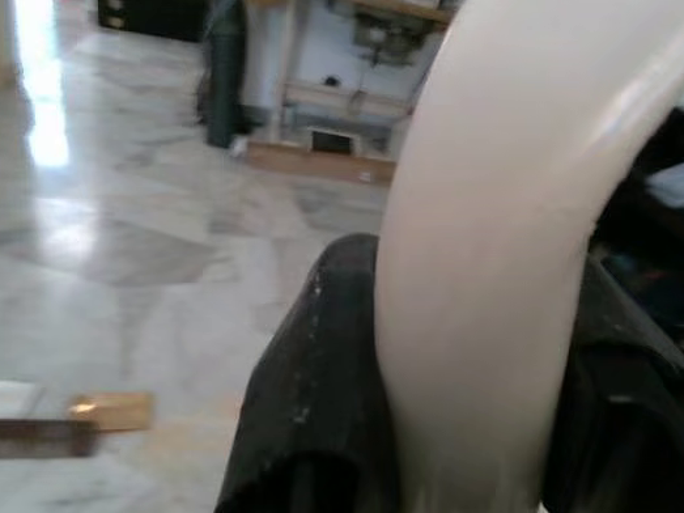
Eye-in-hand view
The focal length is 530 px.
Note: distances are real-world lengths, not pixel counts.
Please determine how far apart point (451, 459) and point (627, 90) are. -> approximately 5.3cm
Compared with point (564, 113), is point (55, 462) farther from the camera? -> yep
Camera-to-point (457, 444) range? -> approximately 6.0cm
Not the pixel distance, the real one: how far is point (564, 113) from point (661, 38)? -> approximately 1.4cm
distance camera point (661, 38) -> approximately 6.6cm
